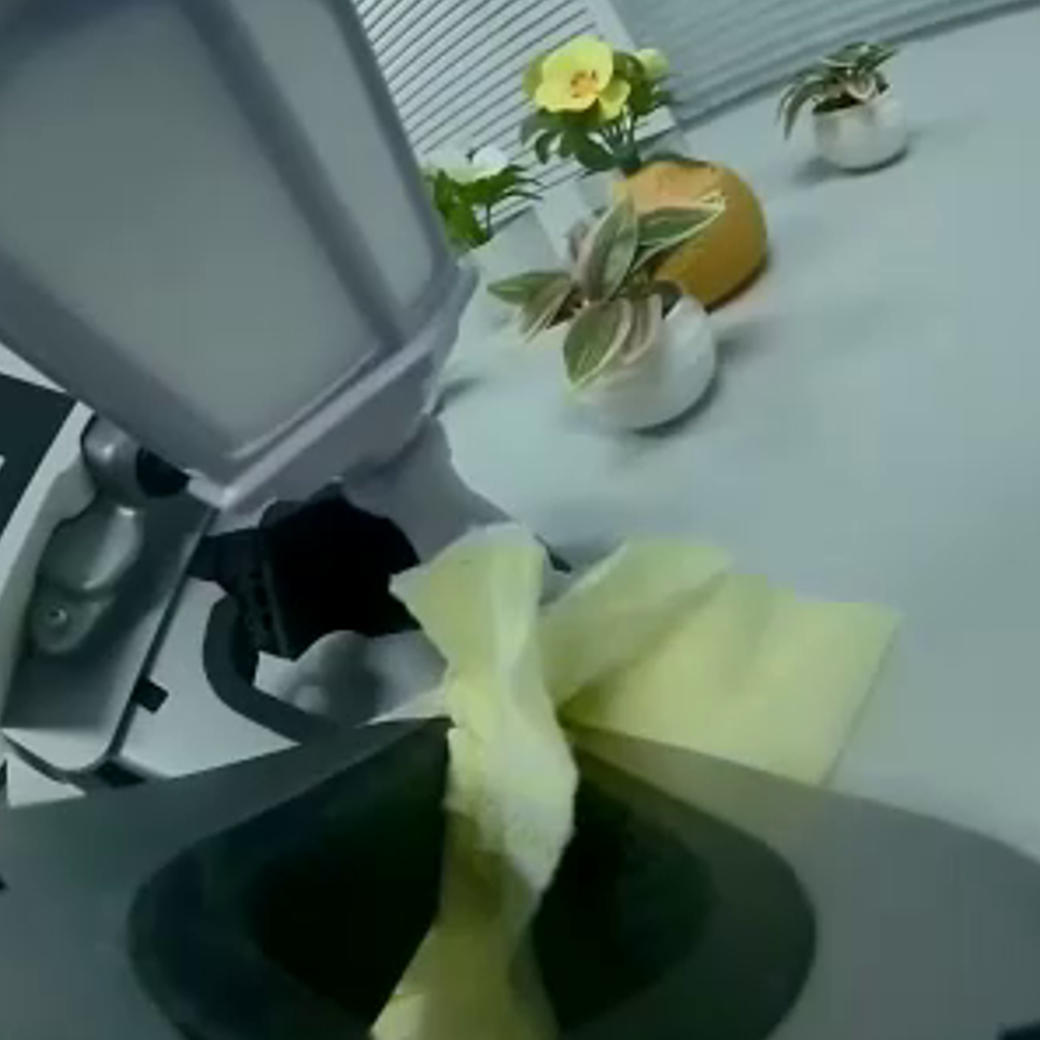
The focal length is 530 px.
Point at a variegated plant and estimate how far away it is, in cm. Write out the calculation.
Location: (607, 302)
Opposite edges: (562, 324), (718, 212)
Apparent size = sqrt((718 - 562)^2 + (324 - 212)^2) = 192 px
Physical size: about 7.0 cm
Depth = focal length * physical size / apparent size = 530 * 7.0 / 192 = 19.3 cm
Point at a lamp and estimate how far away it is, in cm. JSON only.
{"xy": [141, 148], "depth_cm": 4.9}
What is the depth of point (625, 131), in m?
0.32
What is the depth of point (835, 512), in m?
0.14
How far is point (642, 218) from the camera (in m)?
0.17
